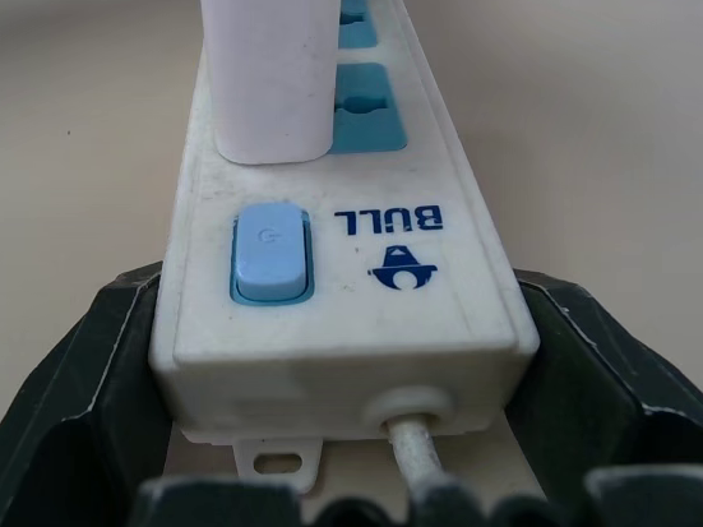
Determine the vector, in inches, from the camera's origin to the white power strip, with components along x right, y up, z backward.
(0.3, -0.1, -3.2)
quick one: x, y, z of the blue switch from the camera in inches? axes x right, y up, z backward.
(-0.1, -0.1, -3.0)
